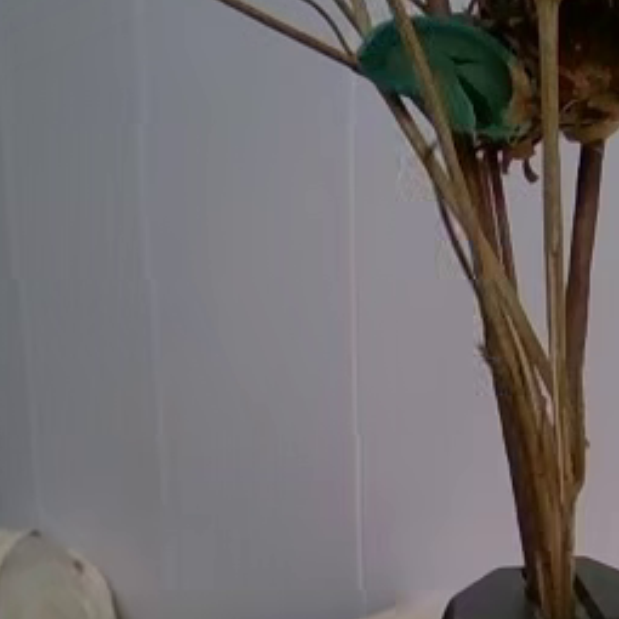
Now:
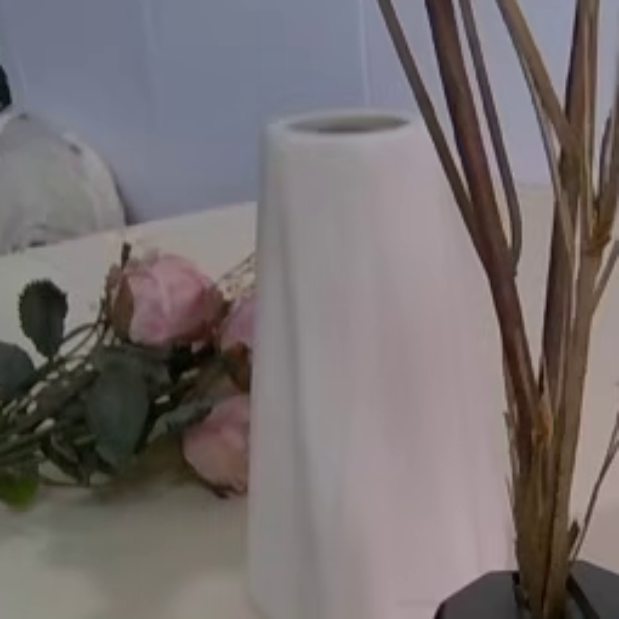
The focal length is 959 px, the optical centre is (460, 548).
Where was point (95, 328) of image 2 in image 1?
out of view
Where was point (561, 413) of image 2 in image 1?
moved
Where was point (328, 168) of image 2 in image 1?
out of view
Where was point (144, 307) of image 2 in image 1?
out of view
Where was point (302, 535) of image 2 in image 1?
out of view
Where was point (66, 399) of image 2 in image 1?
out of view
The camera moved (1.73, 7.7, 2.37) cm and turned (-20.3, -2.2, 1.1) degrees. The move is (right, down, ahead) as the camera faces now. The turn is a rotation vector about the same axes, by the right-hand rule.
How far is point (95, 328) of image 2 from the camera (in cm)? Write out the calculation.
In image 1: out of view, so can't triangulate
Depth ≈ 35.6 cm
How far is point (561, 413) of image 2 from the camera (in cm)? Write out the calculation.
In image 1: it moved, so can't triangulate
Depth ≈ 8.7 cm
